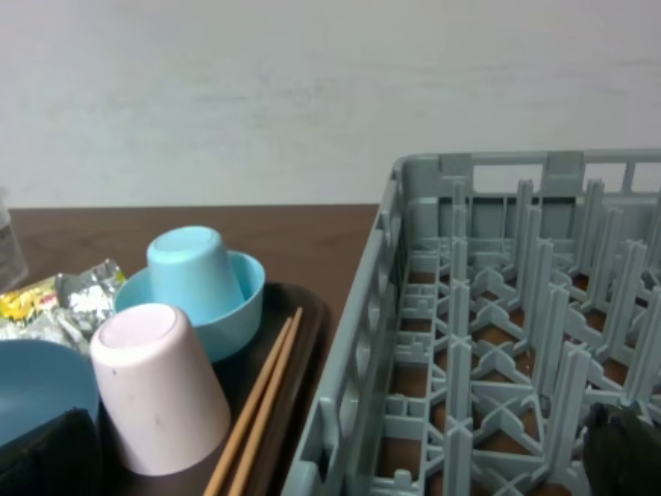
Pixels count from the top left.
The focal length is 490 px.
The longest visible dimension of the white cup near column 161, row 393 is 10 centimeters.
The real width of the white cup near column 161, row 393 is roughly 6 centimeters.
